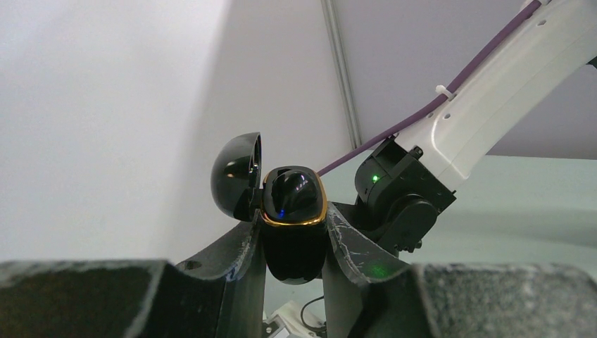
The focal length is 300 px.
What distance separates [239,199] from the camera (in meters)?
0.099

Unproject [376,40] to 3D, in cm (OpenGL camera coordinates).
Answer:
(21.8, 37.2, -87.3)

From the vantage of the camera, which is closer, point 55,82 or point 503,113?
point 503,113

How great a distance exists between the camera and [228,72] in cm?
70.5

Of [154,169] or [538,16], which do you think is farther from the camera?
[154,169]

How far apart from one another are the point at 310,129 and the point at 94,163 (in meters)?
0.559

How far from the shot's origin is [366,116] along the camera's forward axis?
1.013 m

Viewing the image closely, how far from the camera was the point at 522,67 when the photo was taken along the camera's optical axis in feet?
0.771

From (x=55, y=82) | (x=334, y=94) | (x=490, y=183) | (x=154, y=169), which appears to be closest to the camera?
(x=55, y=82)

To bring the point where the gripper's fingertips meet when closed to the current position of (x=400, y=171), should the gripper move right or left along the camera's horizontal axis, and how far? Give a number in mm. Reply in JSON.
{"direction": "right", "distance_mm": 87}

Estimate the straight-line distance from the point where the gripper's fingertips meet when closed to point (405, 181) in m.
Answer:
0.144

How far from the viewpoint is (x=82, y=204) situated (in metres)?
0.520

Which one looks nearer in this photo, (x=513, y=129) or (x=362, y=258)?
(x=362, y=258)

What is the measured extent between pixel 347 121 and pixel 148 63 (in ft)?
2.112

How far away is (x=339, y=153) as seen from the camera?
1014 millimetres

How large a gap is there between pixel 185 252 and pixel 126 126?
0.288 m

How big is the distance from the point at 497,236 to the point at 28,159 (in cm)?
76.6

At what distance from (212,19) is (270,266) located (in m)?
0.716

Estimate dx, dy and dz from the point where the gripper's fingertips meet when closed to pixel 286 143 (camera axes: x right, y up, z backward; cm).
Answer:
(-3.7, 9.2, -69.8)

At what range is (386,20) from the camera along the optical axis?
2.722 ft

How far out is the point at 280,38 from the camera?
0.807 m

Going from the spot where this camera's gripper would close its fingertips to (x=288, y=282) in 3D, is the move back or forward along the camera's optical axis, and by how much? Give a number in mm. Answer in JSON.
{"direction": "back", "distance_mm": 53}

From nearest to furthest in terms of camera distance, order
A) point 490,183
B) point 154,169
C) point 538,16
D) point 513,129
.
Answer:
point 538,16 → point 154,169 → point 490,183 → point 513,129

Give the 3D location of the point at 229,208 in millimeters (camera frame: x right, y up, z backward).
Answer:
(-23, -13, -100)

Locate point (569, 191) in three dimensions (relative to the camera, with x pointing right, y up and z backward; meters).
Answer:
(0.502, -0.041, -0.561)

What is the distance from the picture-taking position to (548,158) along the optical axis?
681 millimetres

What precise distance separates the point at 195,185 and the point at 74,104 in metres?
0.262
